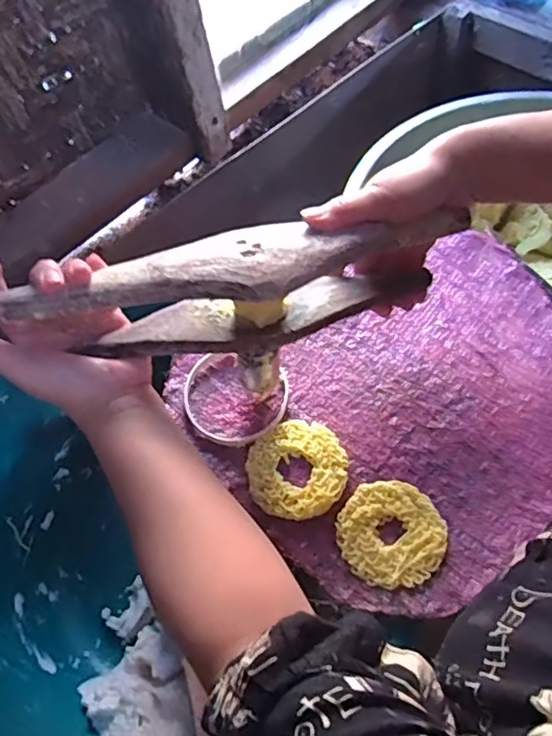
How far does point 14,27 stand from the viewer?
1.910 ft

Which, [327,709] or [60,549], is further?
[60,549]

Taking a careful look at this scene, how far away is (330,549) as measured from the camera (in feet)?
1.44

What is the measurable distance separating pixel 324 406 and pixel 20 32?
1.582 ft

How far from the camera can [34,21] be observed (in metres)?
0.59

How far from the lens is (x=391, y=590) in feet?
1.37

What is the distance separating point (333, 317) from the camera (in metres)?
0.43

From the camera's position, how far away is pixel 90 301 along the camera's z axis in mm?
375

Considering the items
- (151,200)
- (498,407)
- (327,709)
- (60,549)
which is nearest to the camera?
(327,709)

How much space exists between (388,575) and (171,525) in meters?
0.17

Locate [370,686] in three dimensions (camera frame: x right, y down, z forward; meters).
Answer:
(0.043, 0.145, 0.268)

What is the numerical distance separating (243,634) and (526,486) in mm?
252

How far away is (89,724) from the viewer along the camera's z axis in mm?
492

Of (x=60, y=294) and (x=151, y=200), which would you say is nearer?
(x=60, y=294)

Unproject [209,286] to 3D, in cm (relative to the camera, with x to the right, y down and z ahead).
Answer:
(-4.2, -5.2, 37.6)

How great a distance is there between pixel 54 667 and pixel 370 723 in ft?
1.33

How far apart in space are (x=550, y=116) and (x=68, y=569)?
58.9 cm

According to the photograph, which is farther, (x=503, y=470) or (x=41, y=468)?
(x=41, y=468)

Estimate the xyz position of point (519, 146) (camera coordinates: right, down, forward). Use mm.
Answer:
(159, -144, 384)

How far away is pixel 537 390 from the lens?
1.560 feet

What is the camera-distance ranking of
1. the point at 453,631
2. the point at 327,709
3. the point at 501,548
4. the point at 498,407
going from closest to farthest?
the point at 327,709, the point at 453,631, the point at 501,548, the point at 498,407

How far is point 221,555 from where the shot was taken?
13.10 inches

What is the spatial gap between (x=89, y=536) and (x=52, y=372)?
317mm
